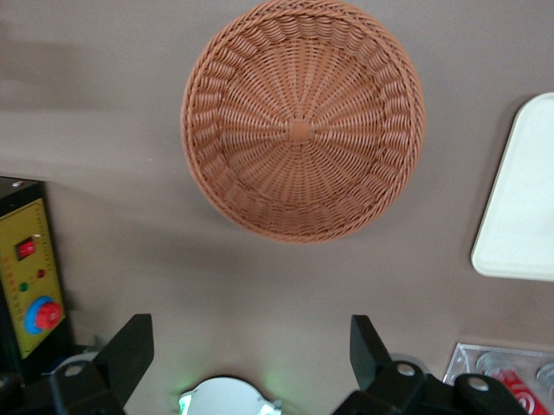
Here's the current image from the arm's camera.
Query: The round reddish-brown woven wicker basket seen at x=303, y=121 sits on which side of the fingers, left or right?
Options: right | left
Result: right
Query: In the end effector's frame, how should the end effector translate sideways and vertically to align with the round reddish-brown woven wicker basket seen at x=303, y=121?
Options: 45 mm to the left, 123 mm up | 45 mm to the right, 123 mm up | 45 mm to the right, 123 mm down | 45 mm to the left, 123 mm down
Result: 45 mm to the right, 123 mm up
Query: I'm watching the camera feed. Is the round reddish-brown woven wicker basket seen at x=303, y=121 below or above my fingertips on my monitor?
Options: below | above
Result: above
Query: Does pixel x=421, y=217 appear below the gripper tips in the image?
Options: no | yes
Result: no
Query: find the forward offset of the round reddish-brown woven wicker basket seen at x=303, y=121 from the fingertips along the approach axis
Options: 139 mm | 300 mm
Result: 300 mm
